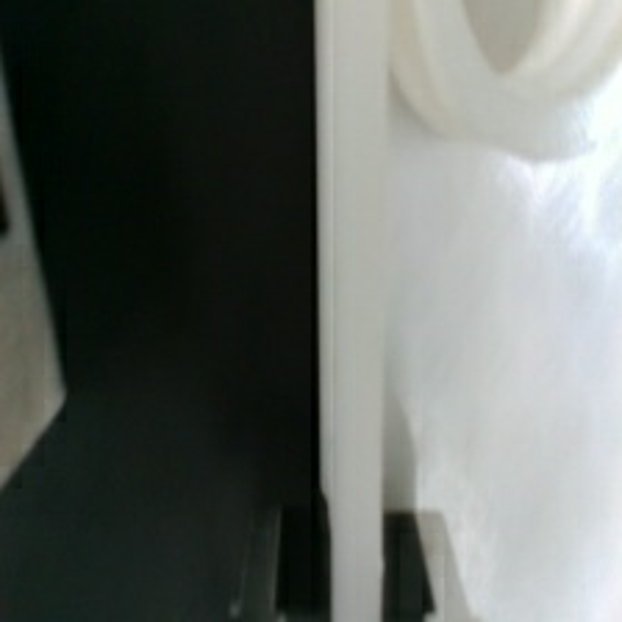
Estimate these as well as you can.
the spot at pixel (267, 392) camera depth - 93mm.
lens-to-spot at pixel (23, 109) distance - 82mm.
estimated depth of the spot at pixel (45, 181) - 84mm.
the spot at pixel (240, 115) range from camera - 85mm.
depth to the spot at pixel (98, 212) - 86mm.
